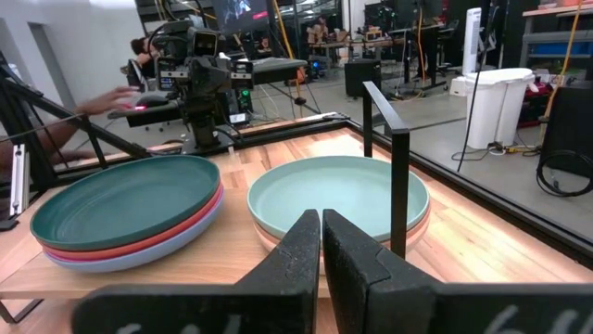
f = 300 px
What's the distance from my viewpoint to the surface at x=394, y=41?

I'd estimate 427.8cm.

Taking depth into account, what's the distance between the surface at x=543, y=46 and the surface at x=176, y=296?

490.1cm or so.

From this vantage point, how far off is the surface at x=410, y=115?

Maybe 364.4cm.

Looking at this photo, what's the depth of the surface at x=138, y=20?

It's about 453.1cm away.

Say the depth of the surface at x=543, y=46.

Depth: 359.2cm.

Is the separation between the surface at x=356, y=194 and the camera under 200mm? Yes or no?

No

